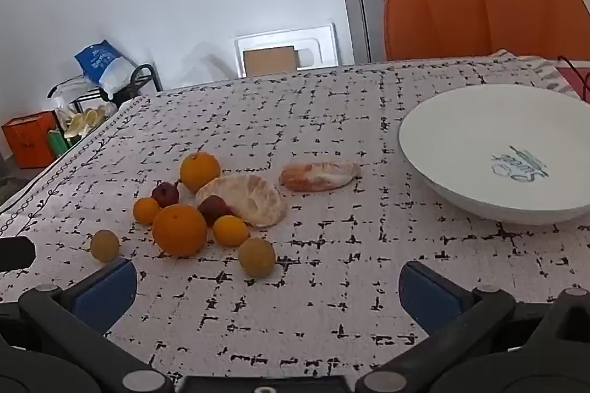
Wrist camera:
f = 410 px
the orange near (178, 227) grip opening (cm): 4.2
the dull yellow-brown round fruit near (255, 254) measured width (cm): 2.4
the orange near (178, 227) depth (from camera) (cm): 29.2
